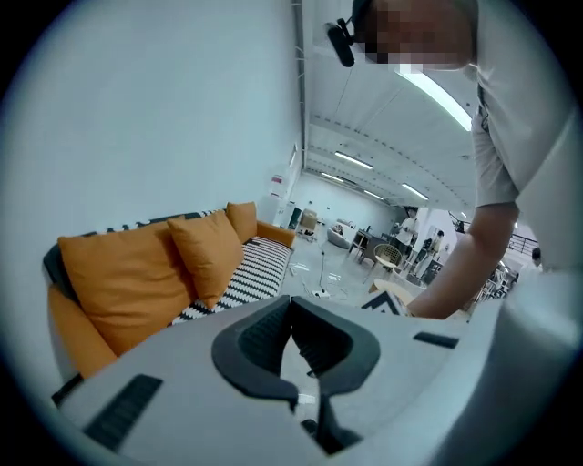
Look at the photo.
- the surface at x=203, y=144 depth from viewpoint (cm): 63.2
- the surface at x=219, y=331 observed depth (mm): 56
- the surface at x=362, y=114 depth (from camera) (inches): 76.2
